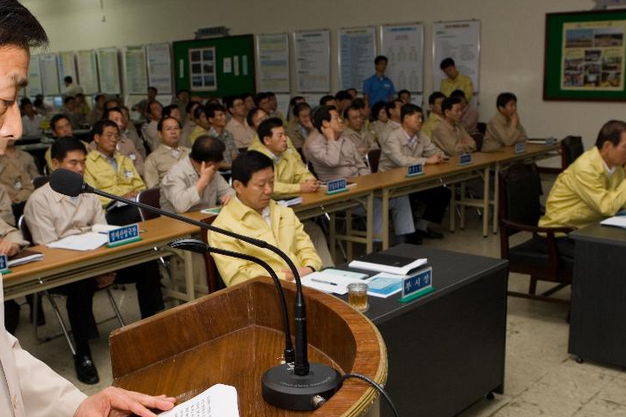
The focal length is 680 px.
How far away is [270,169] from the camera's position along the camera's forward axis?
3055 mm

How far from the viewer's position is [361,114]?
22.9ft

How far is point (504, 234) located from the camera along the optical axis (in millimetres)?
4172

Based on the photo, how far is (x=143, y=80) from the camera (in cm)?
1300

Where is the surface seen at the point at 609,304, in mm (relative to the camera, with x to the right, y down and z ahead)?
(1421, 465, 3353)

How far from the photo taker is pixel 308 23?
10.3 meters

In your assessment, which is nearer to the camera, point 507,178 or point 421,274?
point 421,274

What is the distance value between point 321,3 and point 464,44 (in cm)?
237

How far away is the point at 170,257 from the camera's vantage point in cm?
460

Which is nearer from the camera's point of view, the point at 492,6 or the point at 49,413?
the point at 49,413

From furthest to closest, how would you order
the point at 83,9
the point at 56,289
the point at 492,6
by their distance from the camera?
the point at 83,9, the point at 492,6, the point at 56,289

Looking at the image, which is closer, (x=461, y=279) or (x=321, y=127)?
(x=461, y=279)

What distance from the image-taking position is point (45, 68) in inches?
596

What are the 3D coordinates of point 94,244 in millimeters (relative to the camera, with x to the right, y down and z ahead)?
(-1115, 182, 3411)

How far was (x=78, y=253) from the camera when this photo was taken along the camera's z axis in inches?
130

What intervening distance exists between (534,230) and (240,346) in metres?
3.02

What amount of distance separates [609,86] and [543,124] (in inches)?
33.8

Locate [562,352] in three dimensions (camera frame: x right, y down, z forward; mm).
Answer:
(1297, 755, 3629)

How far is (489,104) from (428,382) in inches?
267

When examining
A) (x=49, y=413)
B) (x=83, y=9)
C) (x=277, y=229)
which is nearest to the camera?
(x=49, y=413)

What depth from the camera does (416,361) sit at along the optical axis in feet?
8.33

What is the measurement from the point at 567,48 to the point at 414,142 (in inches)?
111

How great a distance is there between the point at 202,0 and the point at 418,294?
33.2 feet
